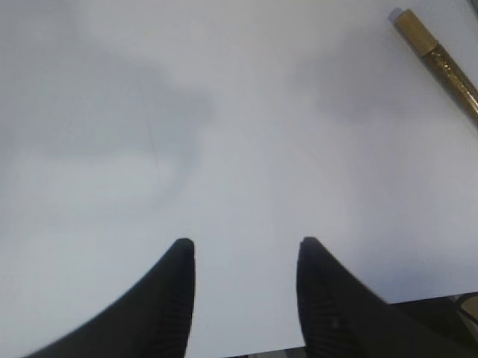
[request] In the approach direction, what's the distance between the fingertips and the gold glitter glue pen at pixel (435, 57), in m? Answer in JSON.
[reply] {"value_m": 0.156}
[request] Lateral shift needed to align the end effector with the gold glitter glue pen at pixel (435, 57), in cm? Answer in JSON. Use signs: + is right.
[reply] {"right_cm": 12.8}
